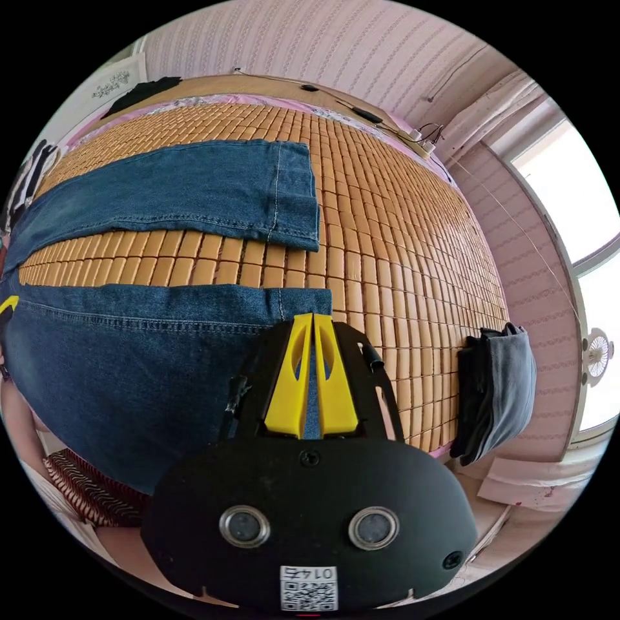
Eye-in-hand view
**What is the depth value of the spot at x=425, y=176?**
45.5 cm

**Find the distance between the spot at x=177, y=256 and the camera.**
16.3 cm

**Distance of the spot at x=438, y=429 relative to the spot at x=424, y=229?**
38.7 cm

**How far away from the viewer does the spot at x=438, y=429 sit?**
21.5 cm

**When you look at this picture and think about how far things are from the camera, which would you say is nearer, the spot at x=301, y=204 or the spot at x=413, y=290?**
the spot at x=301, y=204

**Give me the depth of the spot at x=424, y=229.**
32.5 cm

**Depth reading at the spot at x=414, y=257?**
28.1 cm

**Measure the straight-line distance from the spot at x=425, y=176 to the spot at x=177, y=256.**
75.8 cm

